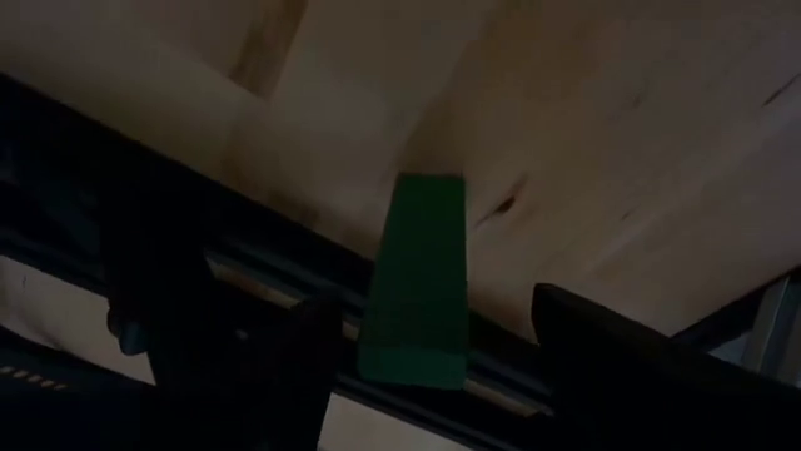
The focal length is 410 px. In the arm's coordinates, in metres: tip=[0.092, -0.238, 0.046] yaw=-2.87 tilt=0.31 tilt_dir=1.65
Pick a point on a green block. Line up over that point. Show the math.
Green block: at (413, 333)
Where the gripper would land: (440, 299)
Offset right in the image ~ -0.007 m
Offset up in the image ~ 0.008 m (measured in the arm's xy plane; from this camera angle, the point appears below the landing spot)
Image right, in the arm's axes = (cos(yaw), sin(yaw)) = (cos(-2.87), sin(-2.87)) = (-0.963, -0.268)
Image up, in the arm's axes = (-sin(yaw), cos(yaw)) = (0.268, -0.963)
Move = offset right * image right + offset up * image up = -0.007 * (-0.963, -0.268) + 0.008 * (0.268, -0.963) = (0.009, -0.006) m
Goal = tip + move = (0.092, -0.238) + (0.009, -0.006) = (0.101, -0.244) m
Distance to move = sqrt(0.009**2 + (-0.006)**2) = 0.011 m
Lined up before moving (within 0.02 m)? 0.011 < 0.02, so yes
